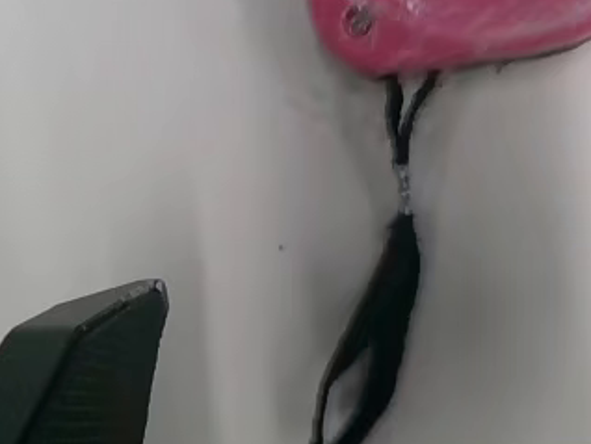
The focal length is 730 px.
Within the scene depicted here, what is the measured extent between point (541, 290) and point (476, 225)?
0.052ft

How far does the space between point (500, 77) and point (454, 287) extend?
3.7 cm

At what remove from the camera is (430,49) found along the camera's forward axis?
0.115 m

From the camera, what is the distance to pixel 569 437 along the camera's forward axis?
0.122m

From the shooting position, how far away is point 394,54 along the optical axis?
116 mm

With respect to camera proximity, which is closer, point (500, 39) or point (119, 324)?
point (119, 324)

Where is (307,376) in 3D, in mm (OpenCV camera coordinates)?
(2, 28, 132)

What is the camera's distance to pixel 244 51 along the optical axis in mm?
133

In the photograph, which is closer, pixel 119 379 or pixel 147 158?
pixel 119 379

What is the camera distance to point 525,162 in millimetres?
121

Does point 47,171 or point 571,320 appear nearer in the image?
point 571,320

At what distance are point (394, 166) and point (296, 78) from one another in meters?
0.024

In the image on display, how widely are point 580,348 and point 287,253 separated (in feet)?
0.177

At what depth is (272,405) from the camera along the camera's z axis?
0.134m

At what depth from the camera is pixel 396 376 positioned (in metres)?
0.128

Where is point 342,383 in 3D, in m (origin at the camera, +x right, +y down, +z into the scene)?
(0.009, 0.029, 0.131)

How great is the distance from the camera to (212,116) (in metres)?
0.135

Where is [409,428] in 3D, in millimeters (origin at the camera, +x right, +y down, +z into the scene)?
(21, 37, 128)

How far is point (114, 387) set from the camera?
0.270 ft

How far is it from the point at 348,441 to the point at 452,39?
2.86 inches

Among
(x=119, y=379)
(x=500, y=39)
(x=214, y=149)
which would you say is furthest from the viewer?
(x=214, y=149)

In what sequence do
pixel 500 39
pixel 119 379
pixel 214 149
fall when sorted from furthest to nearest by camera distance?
pixel 214 149
pixel 500 39
pixel 119 379

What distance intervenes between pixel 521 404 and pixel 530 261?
0.082ft
